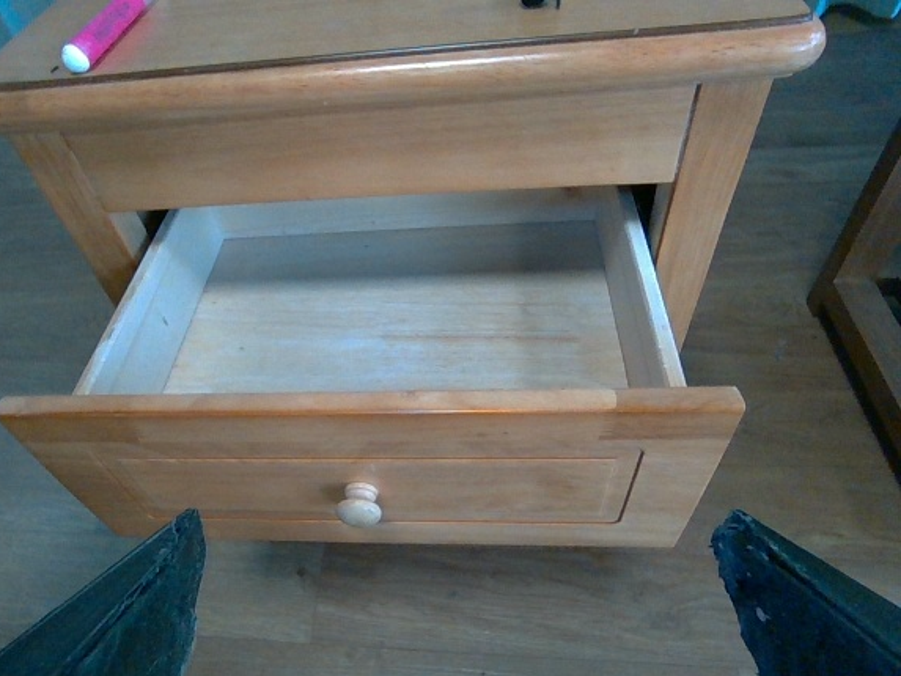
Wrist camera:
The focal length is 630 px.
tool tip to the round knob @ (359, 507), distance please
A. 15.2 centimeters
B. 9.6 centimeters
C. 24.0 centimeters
C
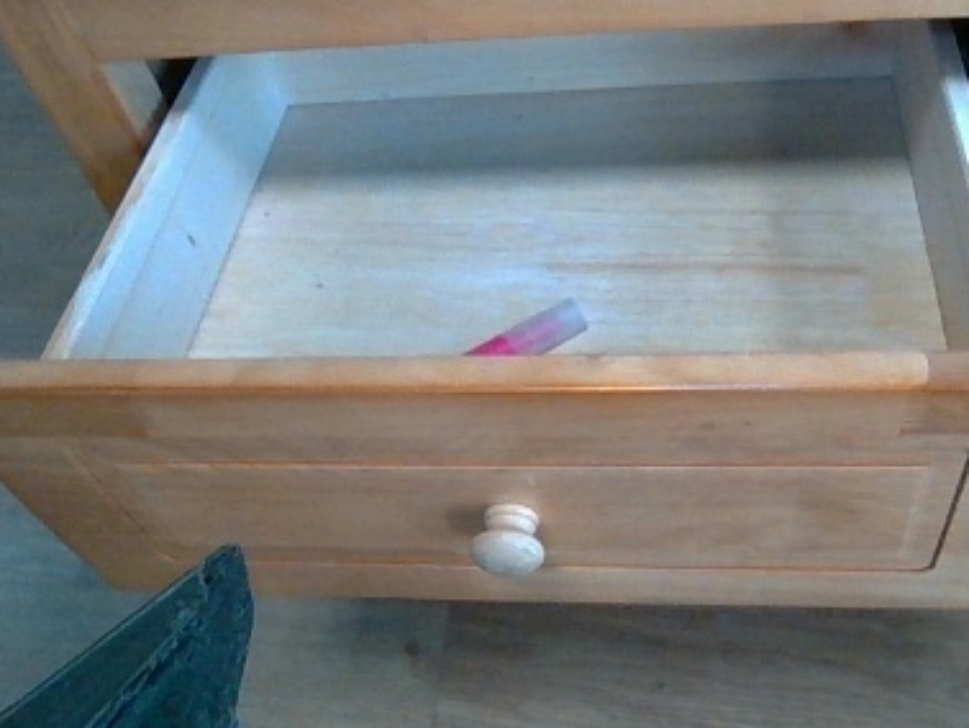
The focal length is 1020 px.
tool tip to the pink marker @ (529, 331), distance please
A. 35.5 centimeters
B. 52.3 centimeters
A
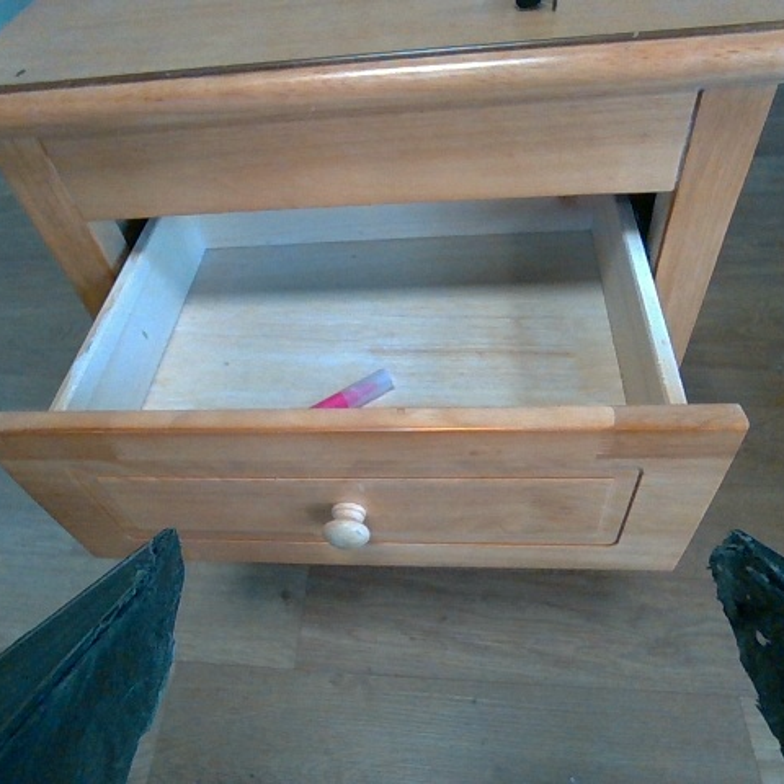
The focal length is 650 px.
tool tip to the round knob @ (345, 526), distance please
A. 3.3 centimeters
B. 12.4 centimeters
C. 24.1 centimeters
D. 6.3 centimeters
C
